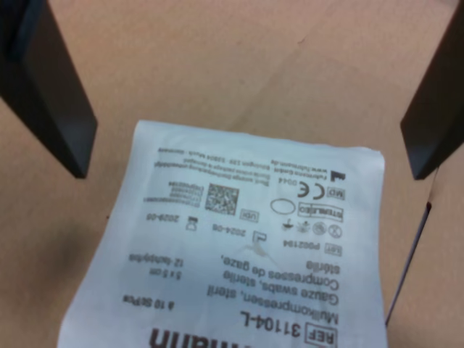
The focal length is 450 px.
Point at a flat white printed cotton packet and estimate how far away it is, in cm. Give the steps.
Position in the image: (239, 253)
Opposite edges: (104, 234), (378, 234)
Size in pixels = 378 − 104 = 274 px
True size ≈ 7.2 cm
Depth = focal length × true size / size in pixels = 450 × 7.2 / 274 = 11.8 cm
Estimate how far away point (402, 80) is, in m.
0.197
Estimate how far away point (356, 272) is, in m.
0.111
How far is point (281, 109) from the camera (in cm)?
17.9
